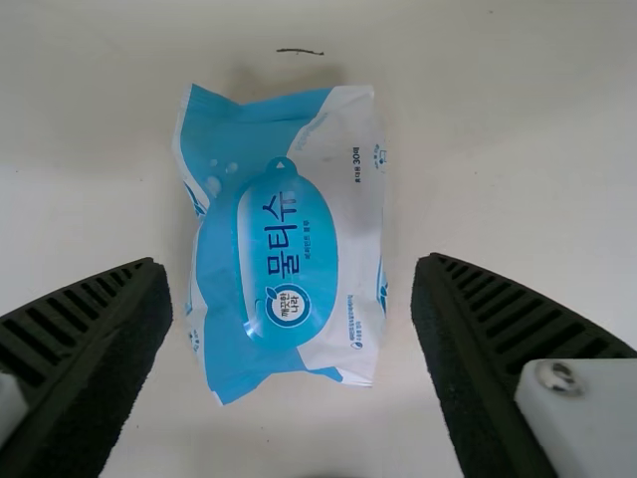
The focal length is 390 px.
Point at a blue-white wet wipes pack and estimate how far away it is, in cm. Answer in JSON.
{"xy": [284, 173], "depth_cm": 14.7}
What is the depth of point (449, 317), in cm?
9.2
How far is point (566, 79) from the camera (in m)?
0.197
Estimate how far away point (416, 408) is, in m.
0.226
